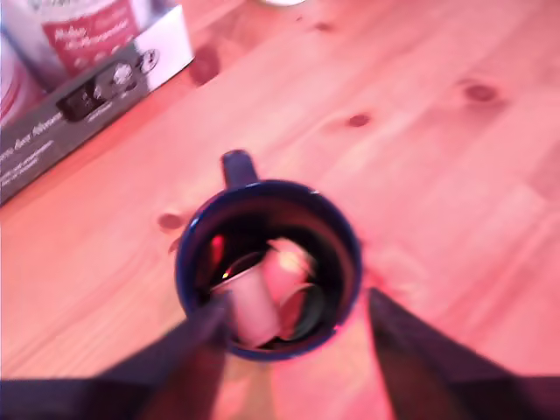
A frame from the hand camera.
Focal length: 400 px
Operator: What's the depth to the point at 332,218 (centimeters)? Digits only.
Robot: 18.9
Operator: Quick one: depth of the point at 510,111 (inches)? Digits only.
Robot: 12.9
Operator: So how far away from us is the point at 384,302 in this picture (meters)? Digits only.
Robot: 0.116
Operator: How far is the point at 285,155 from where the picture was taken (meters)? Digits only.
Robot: 0.302
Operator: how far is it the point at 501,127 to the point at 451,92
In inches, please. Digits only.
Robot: 1.9
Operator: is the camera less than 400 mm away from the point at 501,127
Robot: yes
